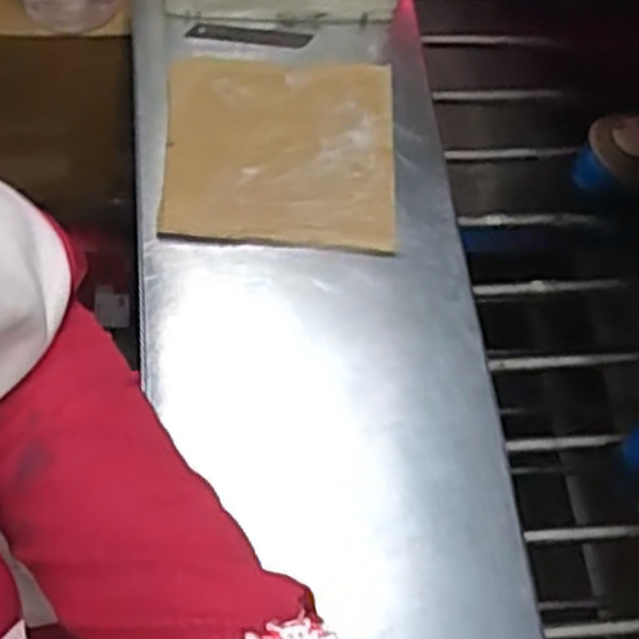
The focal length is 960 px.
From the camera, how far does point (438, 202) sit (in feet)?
2.390

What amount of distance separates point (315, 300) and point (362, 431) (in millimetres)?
100

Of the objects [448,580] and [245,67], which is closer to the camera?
[448,580]

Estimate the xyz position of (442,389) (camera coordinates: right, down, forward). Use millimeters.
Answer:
(82, 48, 665)

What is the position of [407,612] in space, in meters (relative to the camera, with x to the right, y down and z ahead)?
(0.052, 0.179, 0.587)

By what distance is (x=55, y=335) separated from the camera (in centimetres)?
33.9

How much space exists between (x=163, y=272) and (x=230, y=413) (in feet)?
0.376

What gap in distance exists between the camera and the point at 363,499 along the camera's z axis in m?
0.624

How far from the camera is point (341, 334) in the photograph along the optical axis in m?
0.667

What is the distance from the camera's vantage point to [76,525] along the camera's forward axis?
0.313m

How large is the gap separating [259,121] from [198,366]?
21.0 cm

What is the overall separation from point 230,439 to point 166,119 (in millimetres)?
259

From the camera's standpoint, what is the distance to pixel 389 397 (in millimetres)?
655

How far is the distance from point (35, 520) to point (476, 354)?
0.420 metres

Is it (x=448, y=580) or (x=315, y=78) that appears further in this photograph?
(x=315, y=78)

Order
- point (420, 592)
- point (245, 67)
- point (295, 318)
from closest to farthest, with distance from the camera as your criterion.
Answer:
point (420, 592) < point (295, 318) < point (245, 67)

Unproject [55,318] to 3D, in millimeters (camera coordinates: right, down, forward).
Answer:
(-95, 0, 336)

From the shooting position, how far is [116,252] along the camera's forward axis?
128.1cm

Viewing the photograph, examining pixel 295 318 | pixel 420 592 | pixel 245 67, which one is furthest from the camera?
pixel 245 67

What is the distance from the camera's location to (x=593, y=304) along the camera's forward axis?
1.173 meters

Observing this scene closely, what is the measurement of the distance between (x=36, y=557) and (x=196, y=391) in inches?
12.95

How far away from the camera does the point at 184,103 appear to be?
733 mm

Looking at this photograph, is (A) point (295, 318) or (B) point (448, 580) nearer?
(B) point (448, 580)
